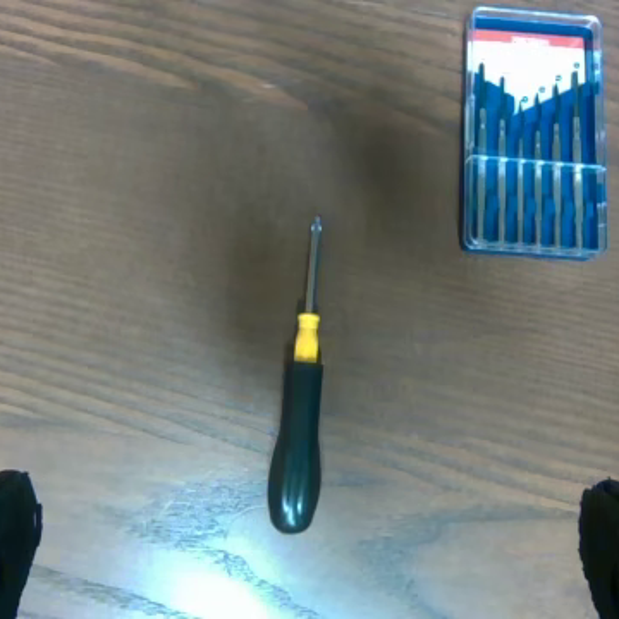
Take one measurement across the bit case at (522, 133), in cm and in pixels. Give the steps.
Actual size ≈ 7.3 cm
Endpoints: (465, 133), (604, 133)
Size in the image = 604 − 465 = 139 px
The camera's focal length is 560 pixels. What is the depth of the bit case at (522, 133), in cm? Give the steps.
Depth = focal length × actual size / size in the image = 560 × 7.3 / 139 = 29.4 cm
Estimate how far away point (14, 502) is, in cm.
8.9
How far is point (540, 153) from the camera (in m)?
0.289
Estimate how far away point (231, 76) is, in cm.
29.9
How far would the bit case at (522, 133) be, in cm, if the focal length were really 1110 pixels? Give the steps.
Depth = focal length × actual size / size in the image = 1110 × 7.3 / 139 = 58.3 cm
